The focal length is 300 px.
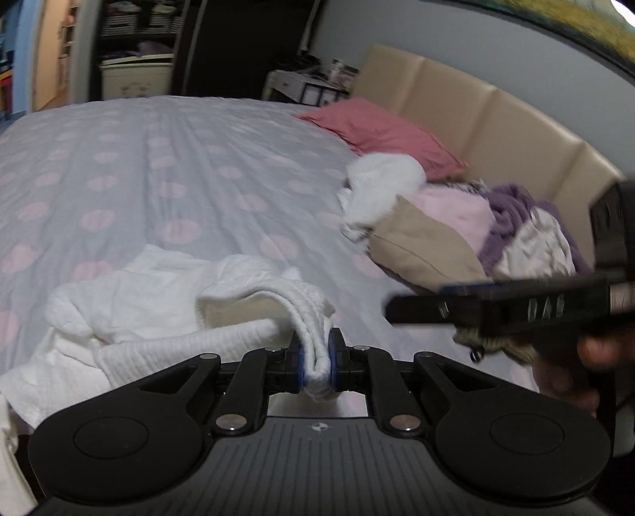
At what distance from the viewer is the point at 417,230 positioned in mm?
572

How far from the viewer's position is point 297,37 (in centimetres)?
177.5

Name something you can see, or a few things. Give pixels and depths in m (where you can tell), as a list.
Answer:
- red pillow [377,131]: 1.066 m
- crumpled white textured garment [151,301]
- beige headboard [496,119]: 0.903 m

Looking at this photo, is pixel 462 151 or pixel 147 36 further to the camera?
pixel 147 36

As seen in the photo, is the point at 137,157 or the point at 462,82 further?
the point at 462,82

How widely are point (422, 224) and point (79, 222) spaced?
682mm

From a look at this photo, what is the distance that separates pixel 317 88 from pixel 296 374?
180.7cm

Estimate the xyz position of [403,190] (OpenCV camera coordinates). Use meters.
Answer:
(0.209, -0.161, 0.650)

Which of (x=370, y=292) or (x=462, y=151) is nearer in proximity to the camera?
(x=370, y=292)

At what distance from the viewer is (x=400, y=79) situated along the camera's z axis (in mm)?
1245

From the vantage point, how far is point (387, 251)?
0.559 meters

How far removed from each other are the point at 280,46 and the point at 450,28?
1324 millimetres

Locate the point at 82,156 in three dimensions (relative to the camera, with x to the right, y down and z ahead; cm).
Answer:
(-62.5, -27.6, 55.8)

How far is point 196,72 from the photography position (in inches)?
66.32

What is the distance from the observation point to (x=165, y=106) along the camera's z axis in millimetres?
976

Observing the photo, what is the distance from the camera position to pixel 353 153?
1.067 m

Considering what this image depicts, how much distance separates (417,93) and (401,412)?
149.2cm

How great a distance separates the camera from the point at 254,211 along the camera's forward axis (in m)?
0.585
